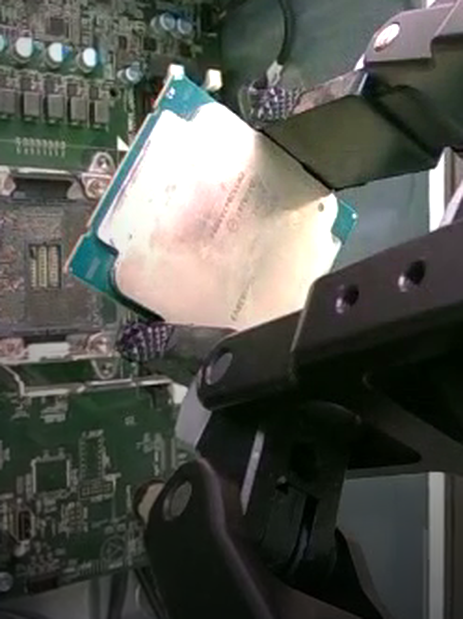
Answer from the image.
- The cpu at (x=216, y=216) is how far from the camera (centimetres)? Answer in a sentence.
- Its depth is about 14.2 cm.
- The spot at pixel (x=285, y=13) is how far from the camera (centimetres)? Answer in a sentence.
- It's roughly 32.0 cm from the lens.
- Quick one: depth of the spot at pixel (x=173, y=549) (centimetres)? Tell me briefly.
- About 10.1 cm.
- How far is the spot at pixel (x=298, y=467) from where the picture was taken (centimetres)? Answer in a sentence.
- It's 10.8 cm away.
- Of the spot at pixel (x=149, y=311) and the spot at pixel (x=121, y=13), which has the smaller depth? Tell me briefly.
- the spot at pixel (x=149, y=311)
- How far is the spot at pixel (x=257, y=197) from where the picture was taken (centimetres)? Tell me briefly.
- Approximately 14.6 cm.
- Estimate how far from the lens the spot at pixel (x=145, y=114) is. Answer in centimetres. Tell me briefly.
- Looks like 34.4 cm.
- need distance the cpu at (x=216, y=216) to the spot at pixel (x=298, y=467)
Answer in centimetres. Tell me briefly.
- ~5.5 cm
